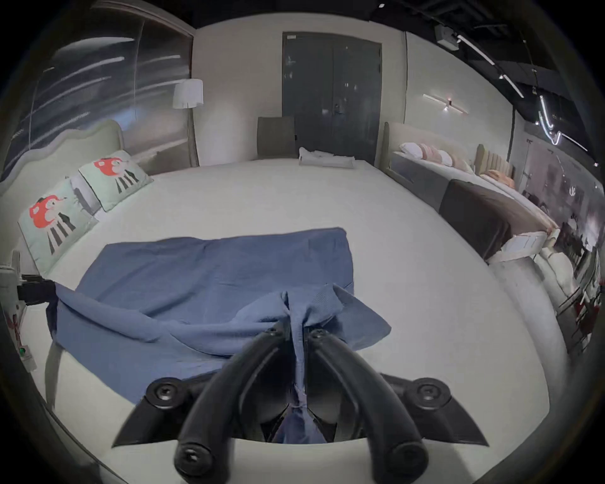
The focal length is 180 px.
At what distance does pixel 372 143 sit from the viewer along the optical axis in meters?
2.388

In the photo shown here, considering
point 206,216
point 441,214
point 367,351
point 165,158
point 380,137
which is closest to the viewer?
point 367,351

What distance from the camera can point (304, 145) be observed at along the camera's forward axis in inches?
94.23

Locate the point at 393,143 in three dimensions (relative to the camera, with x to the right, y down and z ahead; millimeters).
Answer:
(1330, -1460, 2142)

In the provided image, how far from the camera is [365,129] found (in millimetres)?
2257

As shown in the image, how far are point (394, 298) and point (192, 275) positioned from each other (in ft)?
1.044

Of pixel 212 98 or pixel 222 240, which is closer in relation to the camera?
pixel 222 240

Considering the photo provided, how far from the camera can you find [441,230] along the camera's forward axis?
406 mm

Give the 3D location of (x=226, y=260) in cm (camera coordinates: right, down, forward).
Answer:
(-12.5, 2.9, 27.6)

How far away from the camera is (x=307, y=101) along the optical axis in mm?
2005

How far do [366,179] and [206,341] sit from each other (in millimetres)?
788

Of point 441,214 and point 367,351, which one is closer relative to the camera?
point 367,351

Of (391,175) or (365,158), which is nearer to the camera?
(391,175)

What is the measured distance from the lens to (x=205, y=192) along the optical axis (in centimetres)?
59.4

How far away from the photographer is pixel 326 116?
2.150 m

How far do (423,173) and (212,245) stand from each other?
207.6 cm

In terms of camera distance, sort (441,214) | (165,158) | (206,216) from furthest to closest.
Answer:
(165,158), (441,214), (206,216)

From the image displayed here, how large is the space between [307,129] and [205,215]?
2.418m

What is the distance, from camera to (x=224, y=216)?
16.85 inches

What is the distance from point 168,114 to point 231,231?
7.986 feet

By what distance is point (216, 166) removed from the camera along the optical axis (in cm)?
100.7

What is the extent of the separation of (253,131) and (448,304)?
9.012ft

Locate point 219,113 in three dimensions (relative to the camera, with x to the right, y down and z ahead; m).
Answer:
(-1.188, -1.843, 1.944)
